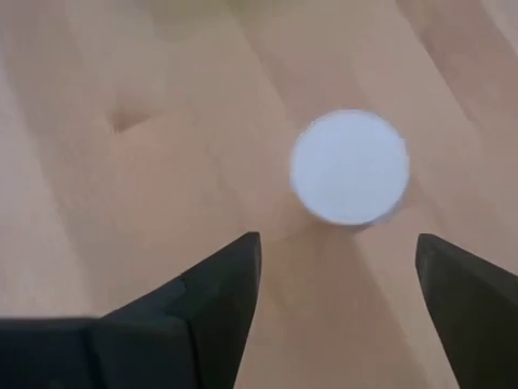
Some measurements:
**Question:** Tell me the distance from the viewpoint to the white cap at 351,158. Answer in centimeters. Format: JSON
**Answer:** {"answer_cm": 14.6}

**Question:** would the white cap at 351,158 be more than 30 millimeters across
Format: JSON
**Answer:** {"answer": true}

